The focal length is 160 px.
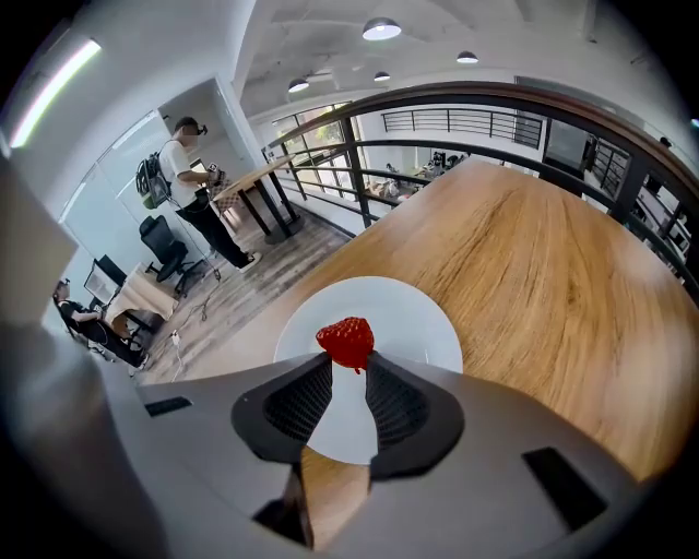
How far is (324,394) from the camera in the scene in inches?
3.74

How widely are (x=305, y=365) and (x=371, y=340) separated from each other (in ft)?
0.151

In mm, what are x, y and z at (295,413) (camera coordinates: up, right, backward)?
(-63, -26, -66)

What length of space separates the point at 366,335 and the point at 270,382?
6.4cm

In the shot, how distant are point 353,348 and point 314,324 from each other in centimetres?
9.8

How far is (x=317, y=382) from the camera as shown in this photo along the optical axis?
0.289ft

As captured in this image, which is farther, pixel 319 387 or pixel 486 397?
pixel 319 387

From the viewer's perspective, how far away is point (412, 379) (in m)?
0.067

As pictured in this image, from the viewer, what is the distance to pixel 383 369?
0.268ft

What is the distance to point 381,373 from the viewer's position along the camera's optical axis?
83mm

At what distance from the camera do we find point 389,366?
8.2 cm

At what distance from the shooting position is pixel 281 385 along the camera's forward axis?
61 mm

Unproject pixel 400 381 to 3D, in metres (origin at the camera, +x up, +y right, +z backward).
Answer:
(-0.046, 0.023, -0.069)

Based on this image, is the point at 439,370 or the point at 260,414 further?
the point at 439,370

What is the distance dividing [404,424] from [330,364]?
5.7 cm

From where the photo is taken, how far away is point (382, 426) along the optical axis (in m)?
0.077

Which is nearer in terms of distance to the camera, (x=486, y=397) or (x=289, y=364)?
(x=486, y=397)
